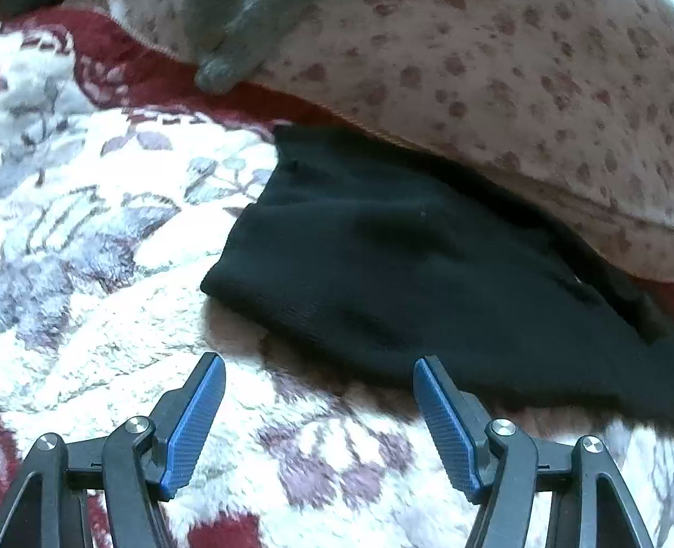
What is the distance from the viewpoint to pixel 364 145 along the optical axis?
0.307m

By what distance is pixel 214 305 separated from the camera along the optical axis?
15.6 cm

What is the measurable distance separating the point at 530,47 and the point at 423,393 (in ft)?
1.512

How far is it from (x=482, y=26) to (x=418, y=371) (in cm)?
43.8

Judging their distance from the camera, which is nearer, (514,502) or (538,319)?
(514,502)

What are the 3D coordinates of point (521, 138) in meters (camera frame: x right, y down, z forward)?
(0.229, -0.167, 0.342)

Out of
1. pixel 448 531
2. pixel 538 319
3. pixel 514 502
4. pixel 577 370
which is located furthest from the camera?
pixel 538 319

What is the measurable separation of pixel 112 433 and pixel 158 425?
1.3cm

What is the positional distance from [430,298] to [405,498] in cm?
10.1

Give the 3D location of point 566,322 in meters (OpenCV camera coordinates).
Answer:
(0.167, 0.034, 0.198)

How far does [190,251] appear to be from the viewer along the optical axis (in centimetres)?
17.2

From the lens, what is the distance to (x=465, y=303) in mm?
180

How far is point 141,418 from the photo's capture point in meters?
0.071

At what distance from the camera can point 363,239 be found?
17.1 cm

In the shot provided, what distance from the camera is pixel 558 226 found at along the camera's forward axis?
0.280 metres

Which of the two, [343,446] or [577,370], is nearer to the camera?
[343,446]

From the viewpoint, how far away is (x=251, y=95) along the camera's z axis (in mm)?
347

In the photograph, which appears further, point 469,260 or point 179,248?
point 469,260

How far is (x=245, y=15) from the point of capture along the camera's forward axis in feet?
0.960

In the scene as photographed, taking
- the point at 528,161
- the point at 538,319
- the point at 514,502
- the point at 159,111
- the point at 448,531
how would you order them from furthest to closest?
the point at 528,161, the point at 159,111, the point at 538,319, the point at 448,531, the point at 514,502

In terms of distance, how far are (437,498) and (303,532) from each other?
0.204 feet

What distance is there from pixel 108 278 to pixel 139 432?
11.0cm

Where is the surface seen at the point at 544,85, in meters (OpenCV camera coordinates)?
(0.275, -0.245, 0.323)
